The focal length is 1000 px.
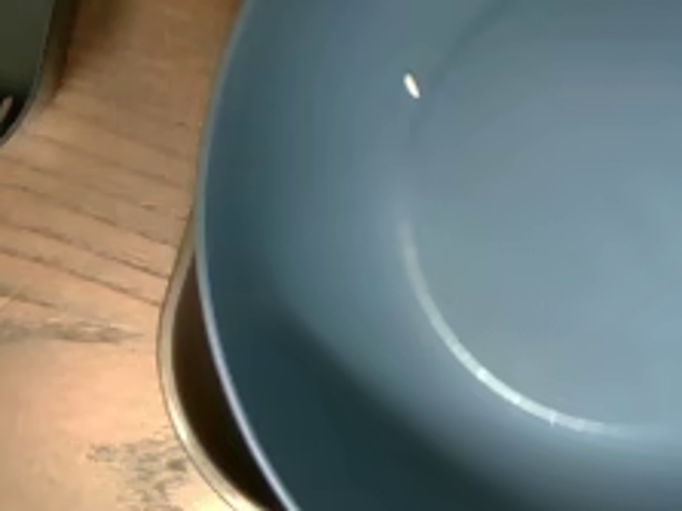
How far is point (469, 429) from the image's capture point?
0.803 ft

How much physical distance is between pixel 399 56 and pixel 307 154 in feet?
0.11

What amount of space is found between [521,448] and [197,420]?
7.9cm

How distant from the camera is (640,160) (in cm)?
23.8

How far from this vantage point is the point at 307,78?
0.21 meters

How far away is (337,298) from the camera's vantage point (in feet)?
0.77

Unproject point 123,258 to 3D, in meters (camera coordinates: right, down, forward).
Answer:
(-0.053, 0.000, 0.244)

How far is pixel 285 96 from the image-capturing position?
20.8 cm

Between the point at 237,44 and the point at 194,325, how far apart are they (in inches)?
2.91

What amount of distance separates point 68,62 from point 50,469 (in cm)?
10.0

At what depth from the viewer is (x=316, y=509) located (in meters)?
0.20

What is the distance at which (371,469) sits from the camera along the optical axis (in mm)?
223

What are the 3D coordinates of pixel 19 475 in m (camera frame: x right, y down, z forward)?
(-0.079, 0.054, 0.252)

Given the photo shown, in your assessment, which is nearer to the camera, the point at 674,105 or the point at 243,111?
the point at 243,111

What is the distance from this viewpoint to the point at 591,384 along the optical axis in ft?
0.81

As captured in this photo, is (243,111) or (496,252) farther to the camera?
(496,252)

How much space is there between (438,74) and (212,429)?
0.10 m

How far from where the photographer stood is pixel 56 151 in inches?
9.46

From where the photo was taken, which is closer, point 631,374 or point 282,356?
point 282,356

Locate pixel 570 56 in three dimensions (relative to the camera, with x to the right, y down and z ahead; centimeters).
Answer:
(5.5, -4.8, 23.4)

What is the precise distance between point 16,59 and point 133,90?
28 millimetres
